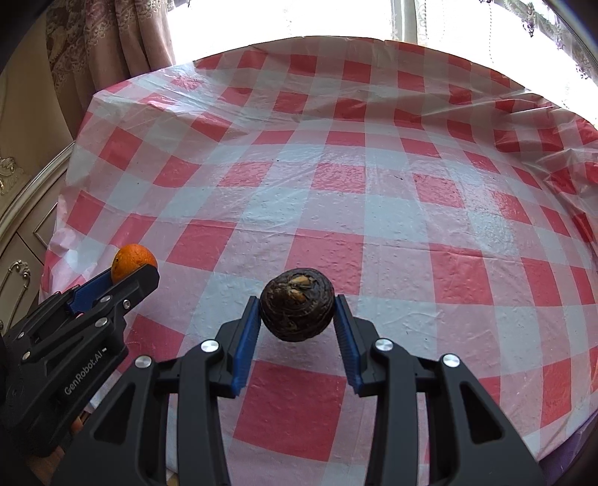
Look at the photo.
If a robot told to pick up whichever of the dark brown wrinkled round fruit @ column 295, row 301 or the small orange fruit @ column 131, row 257 is on the left grabbed the wrong one, which did it grab? the dark brown wrinkled round fruit
If this photo were printed on thin paper and viewed through the back against a light, would the dark brown wrinkled round fruit @ column 295, row 301 appear to the left or right of the small orange fruit @ column 131, row 257? left
